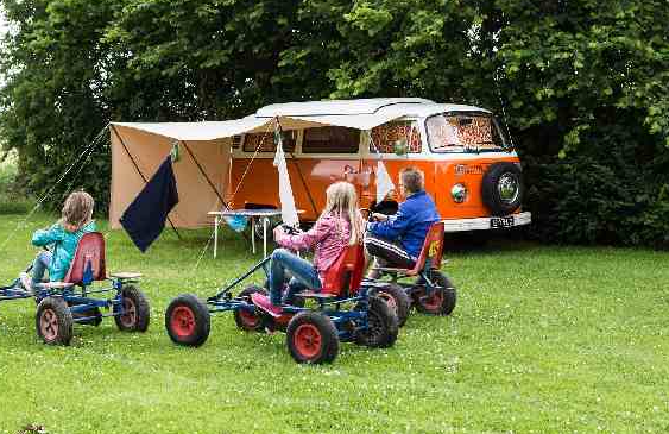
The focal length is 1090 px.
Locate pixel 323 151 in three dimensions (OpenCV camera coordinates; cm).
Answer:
(-17, -104, 1739)

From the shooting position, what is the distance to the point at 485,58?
17.9 metres

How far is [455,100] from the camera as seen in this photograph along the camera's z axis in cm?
1895

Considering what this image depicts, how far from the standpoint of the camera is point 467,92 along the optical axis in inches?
715

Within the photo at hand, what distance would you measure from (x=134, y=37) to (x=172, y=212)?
17.3 feet

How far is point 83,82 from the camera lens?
24139 mm

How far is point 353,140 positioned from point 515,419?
10.1m

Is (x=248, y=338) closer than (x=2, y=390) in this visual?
No

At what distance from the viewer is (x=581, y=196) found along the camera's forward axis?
18.0m

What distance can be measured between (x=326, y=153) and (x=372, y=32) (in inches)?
79.4

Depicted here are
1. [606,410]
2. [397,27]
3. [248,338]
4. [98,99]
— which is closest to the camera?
[606,410]

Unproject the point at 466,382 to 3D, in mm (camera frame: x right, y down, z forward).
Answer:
(1010, 1266, 8371)

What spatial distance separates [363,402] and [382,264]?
12.1 feet

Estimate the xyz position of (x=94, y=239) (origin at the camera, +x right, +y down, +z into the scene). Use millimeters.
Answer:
(-2190, 206, 9935)

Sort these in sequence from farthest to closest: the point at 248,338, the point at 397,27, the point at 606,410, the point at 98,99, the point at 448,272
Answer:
the point at 98,99
the point at 397,27
the point at 448,272
the point at 248,338
the point at 606,410

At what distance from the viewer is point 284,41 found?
21.7 metres

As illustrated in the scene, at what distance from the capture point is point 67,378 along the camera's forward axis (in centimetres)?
841

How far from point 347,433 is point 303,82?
15150mm

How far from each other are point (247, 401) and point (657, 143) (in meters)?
11.0

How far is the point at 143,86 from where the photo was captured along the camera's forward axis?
2454 centimetres

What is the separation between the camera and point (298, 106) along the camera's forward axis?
18160mm

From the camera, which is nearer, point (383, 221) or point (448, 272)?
point (383, 221)

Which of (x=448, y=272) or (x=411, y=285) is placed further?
(x=448, y=272)
